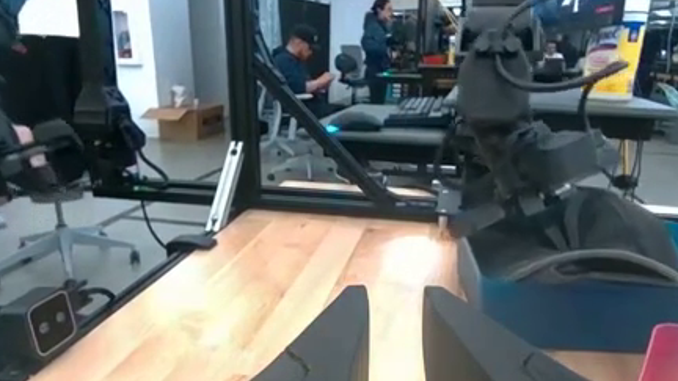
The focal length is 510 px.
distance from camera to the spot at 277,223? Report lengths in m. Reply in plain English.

Estimated at 0.755 m.

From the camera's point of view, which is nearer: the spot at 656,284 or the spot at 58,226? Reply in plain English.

Going with the spot at 656,284.

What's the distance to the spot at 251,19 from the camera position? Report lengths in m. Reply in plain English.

Maybe 0.761 m.

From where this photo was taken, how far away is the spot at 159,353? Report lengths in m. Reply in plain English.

About 0.435 m.

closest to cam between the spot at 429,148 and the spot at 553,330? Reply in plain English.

That would be the spot at 553,330.

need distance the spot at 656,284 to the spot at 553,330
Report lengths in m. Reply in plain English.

~0.088 m

